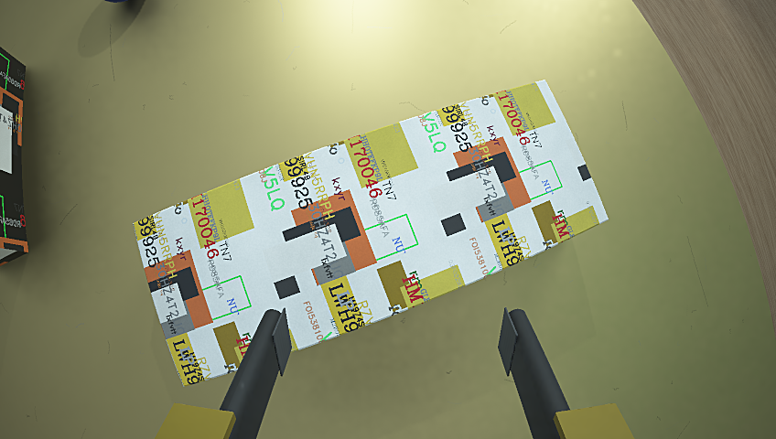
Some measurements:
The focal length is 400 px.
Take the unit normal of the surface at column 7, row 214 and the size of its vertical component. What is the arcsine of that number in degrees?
0°
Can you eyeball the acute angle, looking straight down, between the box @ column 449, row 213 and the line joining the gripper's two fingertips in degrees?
21°
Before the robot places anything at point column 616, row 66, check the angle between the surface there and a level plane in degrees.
0°
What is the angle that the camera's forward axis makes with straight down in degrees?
10°
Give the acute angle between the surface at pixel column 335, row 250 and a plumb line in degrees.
90°
